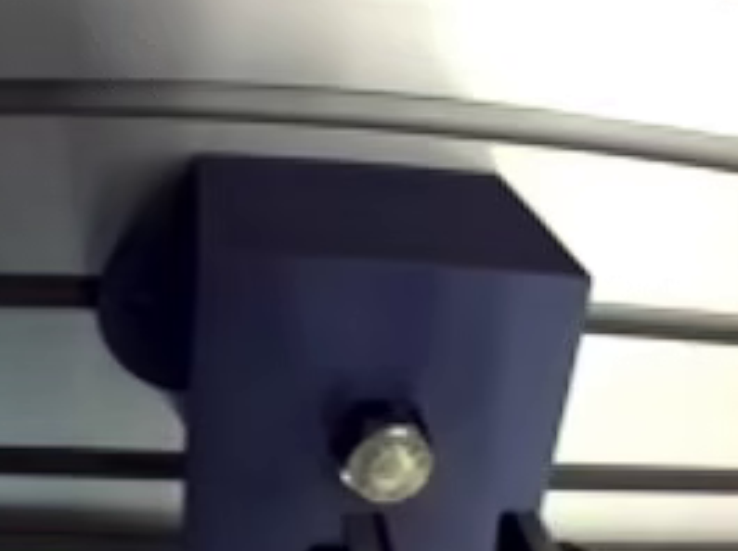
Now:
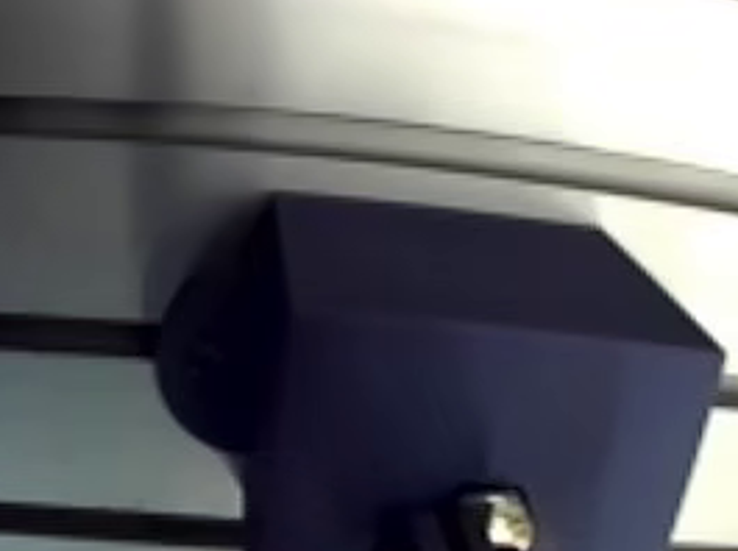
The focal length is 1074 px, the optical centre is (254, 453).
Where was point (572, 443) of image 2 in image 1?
[461, 366]
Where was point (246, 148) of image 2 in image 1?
[174, 117]
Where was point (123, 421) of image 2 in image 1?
[73, 366]
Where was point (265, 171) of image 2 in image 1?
[192, 136]
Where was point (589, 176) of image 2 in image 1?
[490, 128]
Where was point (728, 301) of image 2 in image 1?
[624, 239]
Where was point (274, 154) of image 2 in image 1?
[200, 121]
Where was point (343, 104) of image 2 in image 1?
[259, 73]
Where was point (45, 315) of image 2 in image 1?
[1, 274]
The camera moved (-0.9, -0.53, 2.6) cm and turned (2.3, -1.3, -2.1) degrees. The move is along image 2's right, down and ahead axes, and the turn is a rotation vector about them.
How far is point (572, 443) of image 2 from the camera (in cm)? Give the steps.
Match in image 1: (461, 366)
Lens distortion: too large to triangulate
Estimated depth ≈ 17.4 cm
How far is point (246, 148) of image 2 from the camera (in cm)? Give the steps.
Match in image 1: (174, 117)
Lens distortion: too large to triangulate
Estimated depth ≈ 21.9 cm
